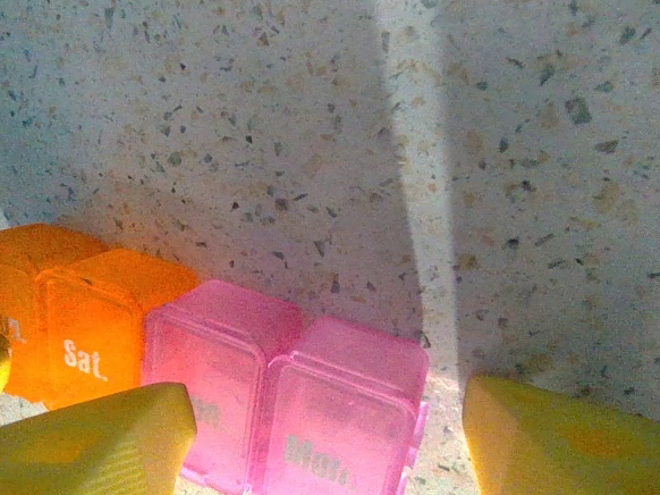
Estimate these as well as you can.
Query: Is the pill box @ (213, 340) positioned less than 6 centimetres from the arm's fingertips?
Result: Yes
